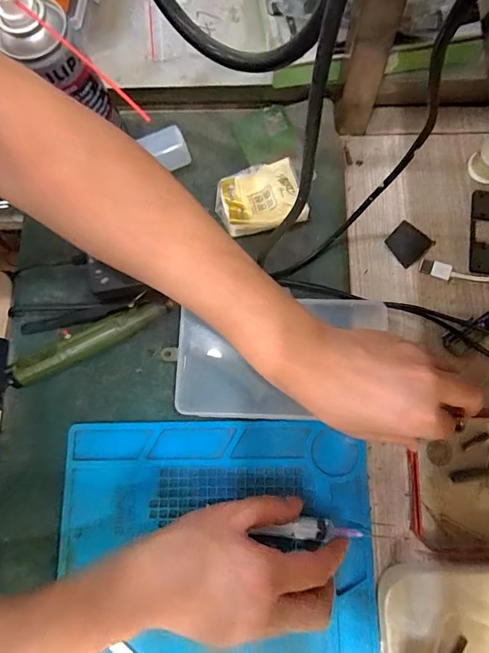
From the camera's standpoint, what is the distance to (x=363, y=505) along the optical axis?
1.081ft

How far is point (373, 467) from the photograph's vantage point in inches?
13.22

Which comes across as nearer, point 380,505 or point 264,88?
point 380,505

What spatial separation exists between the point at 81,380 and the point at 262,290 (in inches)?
7.89

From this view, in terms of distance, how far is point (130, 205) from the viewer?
23.4cm

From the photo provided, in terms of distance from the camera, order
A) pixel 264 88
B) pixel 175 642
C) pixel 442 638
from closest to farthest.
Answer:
pixel 442 638, pixel 175 642, pixel 264 88

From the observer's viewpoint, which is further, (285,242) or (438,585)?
(285,242)

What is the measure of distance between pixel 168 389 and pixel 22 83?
23.7 cm

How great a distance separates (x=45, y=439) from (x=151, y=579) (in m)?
0.166

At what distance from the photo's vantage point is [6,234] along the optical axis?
1099 mm

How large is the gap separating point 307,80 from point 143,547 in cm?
39.9

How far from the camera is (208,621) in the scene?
0.828ft

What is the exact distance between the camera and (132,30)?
1.339 ft

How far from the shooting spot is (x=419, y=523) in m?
0.324

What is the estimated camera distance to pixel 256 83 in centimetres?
37.6

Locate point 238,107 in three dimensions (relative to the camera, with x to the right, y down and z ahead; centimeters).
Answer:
(-0.5, -21.8, 40.4)

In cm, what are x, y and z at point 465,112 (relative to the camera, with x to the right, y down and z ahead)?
(22.0, -21.3, 39.4)

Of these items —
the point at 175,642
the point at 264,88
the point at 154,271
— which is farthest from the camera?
the point at 264,88

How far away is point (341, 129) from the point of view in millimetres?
395

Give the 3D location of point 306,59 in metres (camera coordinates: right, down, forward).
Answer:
(0.054, -0.230, 0.347)

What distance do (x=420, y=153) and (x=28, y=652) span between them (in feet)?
1.587

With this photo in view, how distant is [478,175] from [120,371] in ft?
1.246

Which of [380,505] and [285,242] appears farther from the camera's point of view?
[285,242]
